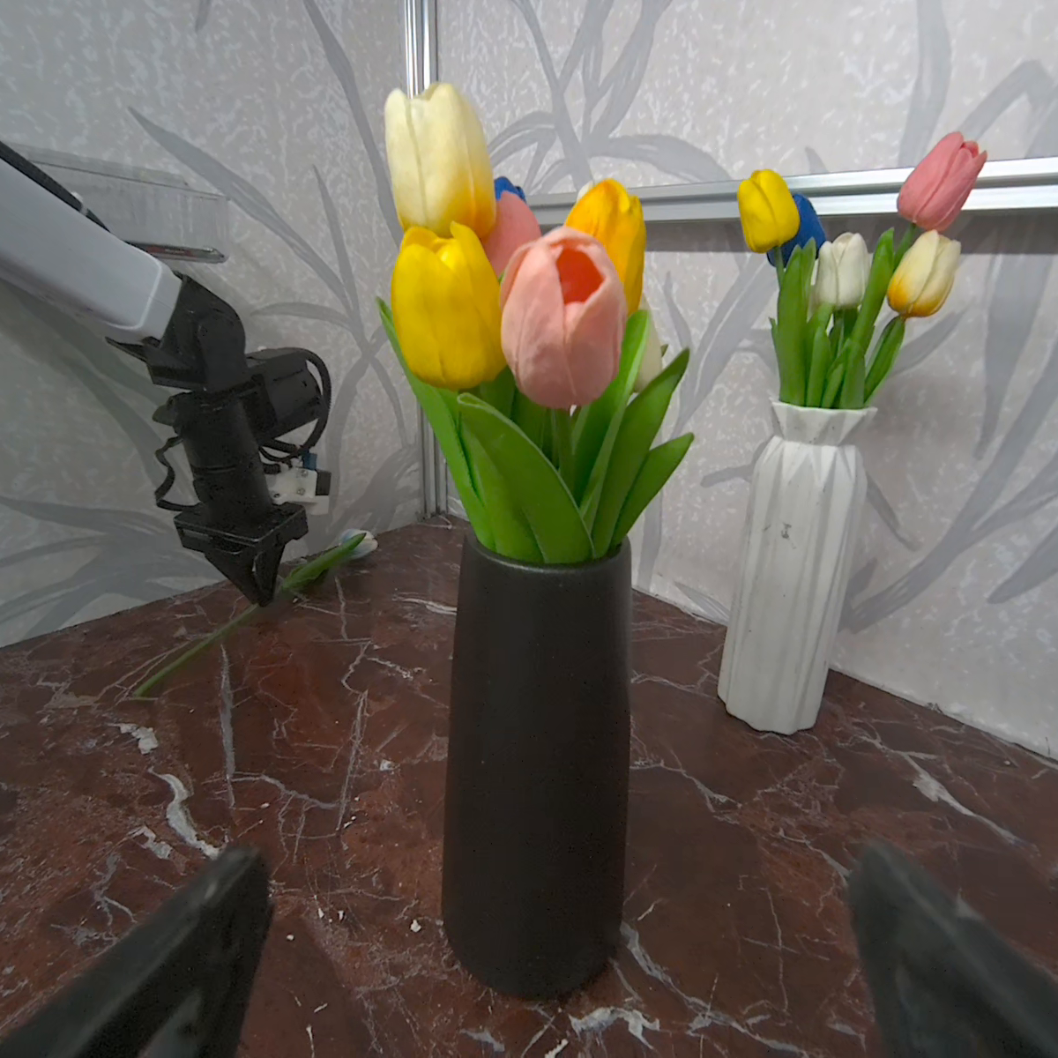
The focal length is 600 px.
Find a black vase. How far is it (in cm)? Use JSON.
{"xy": [536, 758], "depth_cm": 24.7}
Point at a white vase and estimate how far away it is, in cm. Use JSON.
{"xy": [807, 475], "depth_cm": 41.4}
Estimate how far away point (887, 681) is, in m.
0.579
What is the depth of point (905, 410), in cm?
52.3
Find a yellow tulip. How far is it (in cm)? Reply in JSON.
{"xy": [443, 273], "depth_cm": 17.0}
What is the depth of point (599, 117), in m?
0.648
